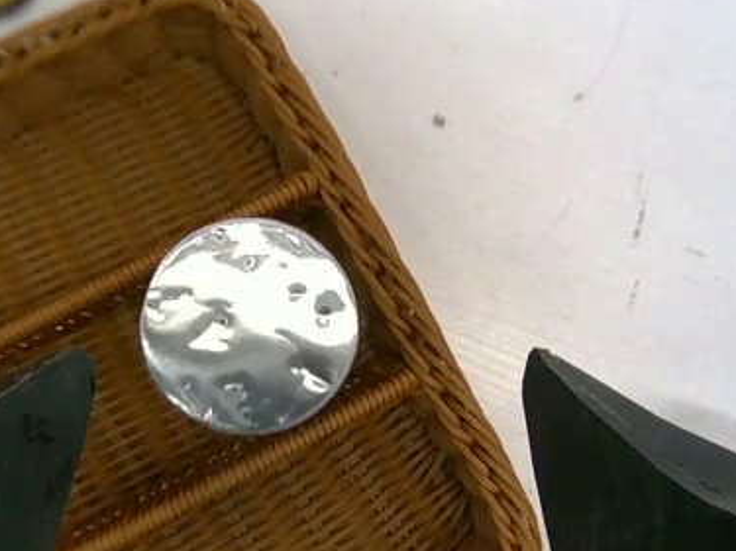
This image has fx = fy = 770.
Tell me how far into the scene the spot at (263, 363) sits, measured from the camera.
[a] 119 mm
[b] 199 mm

b

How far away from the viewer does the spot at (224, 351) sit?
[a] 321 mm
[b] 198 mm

b

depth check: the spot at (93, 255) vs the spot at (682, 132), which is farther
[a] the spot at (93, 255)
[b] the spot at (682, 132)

b

